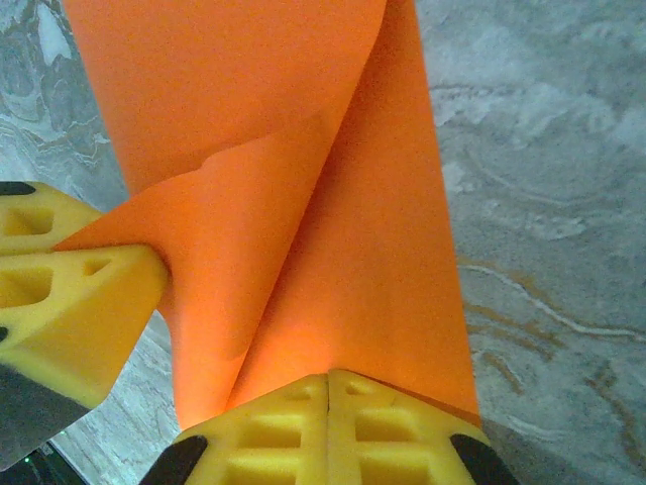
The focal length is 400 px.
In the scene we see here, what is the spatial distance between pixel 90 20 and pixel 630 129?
13.0 centimetres

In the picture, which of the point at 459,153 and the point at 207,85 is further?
the point at 207,85

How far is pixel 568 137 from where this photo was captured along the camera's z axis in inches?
2.02

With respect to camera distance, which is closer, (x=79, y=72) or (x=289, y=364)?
(x=289, y=364)

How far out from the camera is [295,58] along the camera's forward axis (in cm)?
7.2

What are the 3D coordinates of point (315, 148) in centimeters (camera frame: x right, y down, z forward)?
(-0.2, -1.7, 7.2)

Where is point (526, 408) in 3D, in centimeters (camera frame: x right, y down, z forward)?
(3.4, 2.8, 6.6)

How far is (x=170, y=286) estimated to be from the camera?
0.111 metres

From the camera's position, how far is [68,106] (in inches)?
5.37

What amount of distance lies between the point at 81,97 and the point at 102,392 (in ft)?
0.309

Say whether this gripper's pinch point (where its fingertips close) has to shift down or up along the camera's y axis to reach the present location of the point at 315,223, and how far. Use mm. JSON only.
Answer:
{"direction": "up", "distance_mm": 39}

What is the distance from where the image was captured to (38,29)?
13.2 cm

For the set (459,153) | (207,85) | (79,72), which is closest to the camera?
(459,153)

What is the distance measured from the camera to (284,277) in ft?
0.297

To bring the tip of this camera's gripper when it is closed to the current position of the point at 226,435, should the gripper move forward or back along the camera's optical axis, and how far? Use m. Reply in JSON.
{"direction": "back", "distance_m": 0.029}

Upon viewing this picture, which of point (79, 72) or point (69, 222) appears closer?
point (69, 222)

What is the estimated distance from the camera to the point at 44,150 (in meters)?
0.161

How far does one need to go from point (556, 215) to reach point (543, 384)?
28 mm

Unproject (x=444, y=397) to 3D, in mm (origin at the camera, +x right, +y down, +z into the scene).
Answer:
(23, 30, 75)

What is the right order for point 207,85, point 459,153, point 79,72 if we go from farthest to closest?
point 79,72, point 207,85, point 459,153

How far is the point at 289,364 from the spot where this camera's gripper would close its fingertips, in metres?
0.013

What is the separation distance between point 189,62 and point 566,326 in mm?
92

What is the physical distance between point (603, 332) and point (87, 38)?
0.143 m

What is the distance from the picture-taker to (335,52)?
6.6 centimetres

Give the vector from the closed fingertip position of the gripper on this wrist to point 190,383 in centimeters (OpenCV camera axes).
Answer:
(-4.0, 0.6, 2.2)

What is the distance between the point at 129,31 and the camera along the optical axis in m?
0.100
